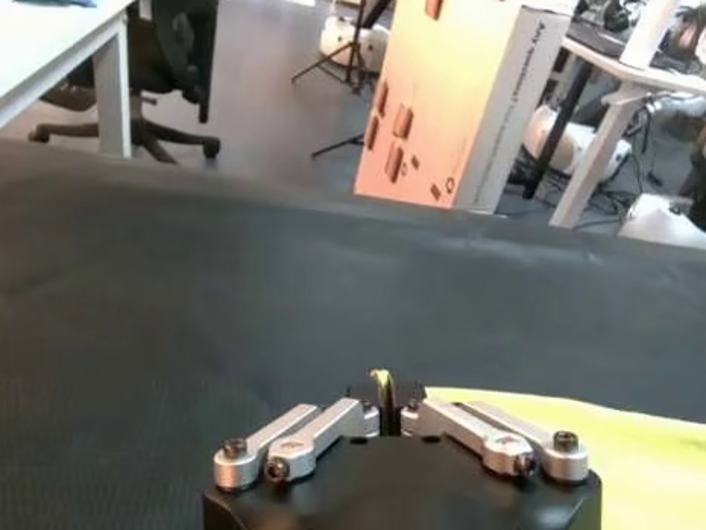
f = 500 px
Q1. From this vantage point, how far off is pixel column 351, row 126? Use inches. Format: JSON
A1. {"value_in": 103}

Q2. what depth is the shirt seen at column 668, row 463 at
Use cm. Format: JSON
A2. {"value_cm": 23}

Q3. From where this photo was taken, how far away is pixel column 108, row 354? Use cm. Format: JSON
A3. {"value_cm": 21}

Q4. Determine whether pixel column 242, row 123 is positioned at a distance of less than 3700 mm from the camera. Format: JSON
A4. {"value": true}

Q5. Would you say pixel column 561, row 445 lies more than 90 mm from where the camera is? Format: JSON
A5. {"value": true}

